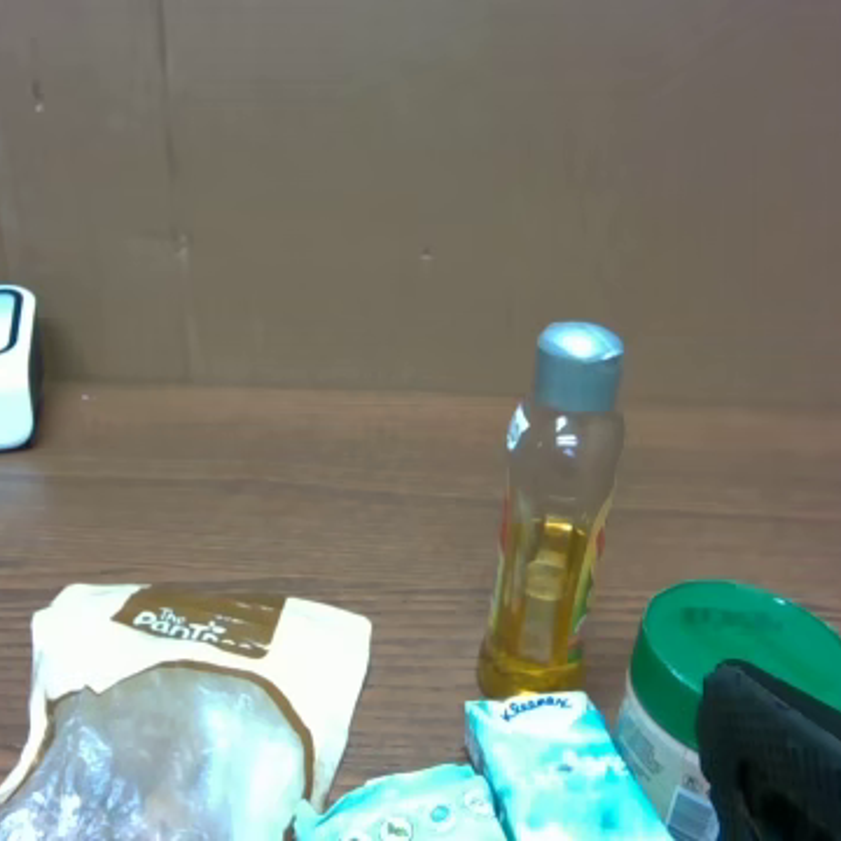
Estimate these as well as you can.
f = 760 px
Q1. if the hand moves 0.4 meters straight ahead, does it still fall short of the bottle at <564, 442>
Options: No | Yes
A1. No

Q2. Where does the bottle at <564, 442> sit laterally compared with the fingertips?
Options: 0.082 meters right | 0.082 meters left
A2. 0.082 meters right

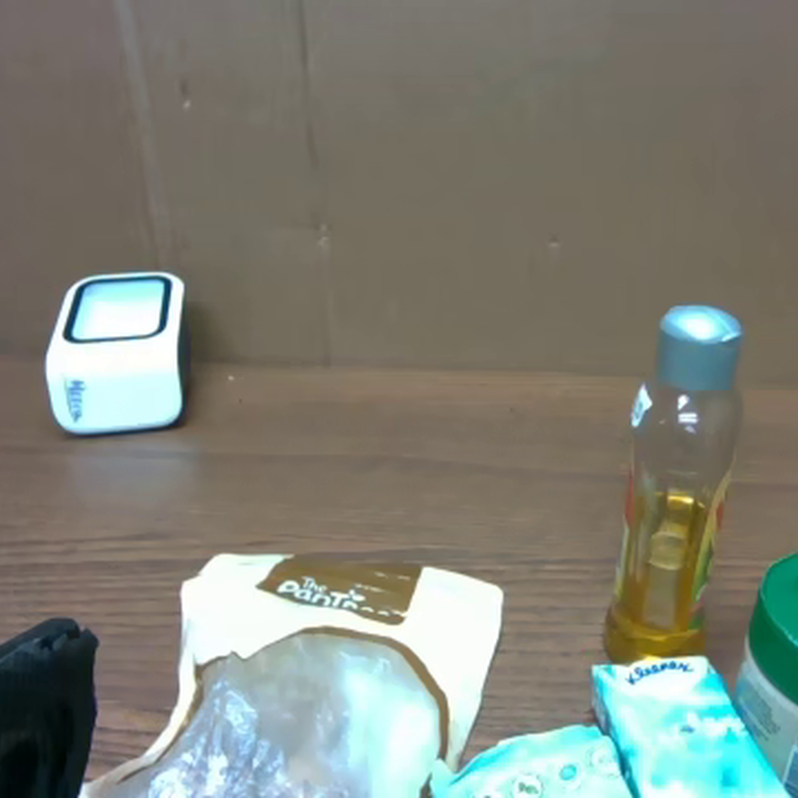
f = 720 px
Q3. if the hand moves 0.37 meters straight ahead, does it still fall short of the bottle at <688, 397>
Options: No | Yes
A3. No

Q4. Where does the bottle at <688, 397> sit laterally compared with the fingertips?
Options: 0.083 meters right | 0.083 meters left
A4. 0.083 meters right

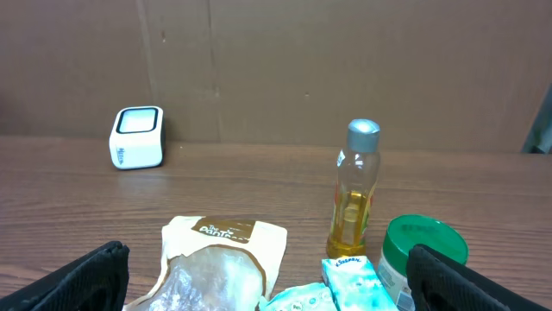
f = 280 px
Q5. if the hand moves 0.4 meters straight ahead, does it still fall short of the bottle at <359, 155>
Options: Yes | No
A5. No

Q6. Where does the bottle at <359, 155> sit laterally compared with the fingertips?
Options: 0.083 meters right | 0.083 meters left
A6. 0.083 meters right

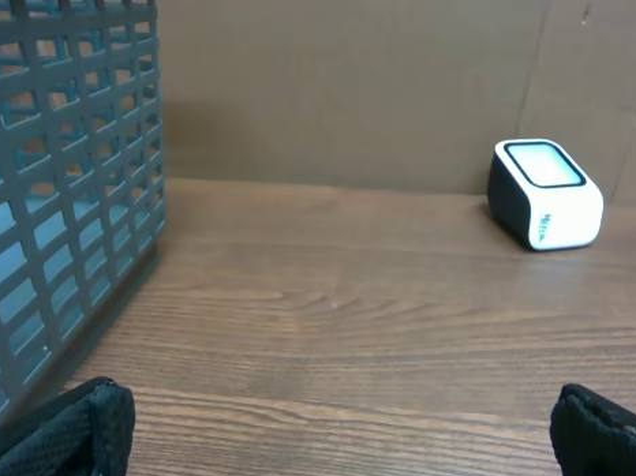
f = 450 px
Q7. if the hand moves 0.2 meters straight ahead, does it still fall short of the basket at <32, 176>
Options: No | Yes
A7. No

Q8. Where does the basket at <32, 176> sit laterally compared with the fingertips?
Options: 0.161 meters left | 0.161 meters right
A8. 0.161 meters left

